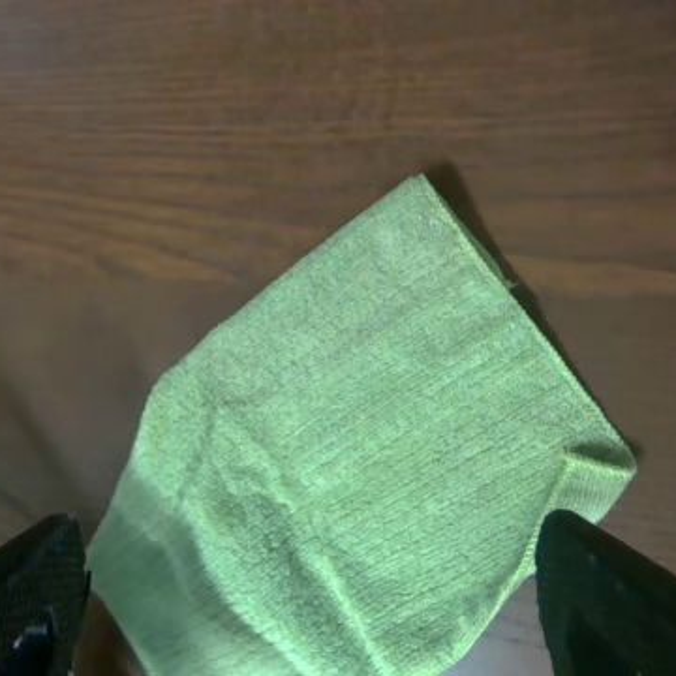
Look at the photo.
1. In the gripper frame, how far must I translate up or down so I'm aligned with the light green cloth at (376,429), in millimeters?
It's 104 mm down in the gripper's frame.
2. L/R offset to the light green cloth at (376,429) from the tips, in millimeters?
My estimate is 37 mm right.
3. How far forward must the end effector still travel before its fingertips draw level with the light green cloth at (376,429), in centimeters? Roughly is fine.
Roughly 20 cm ahead of the tips.
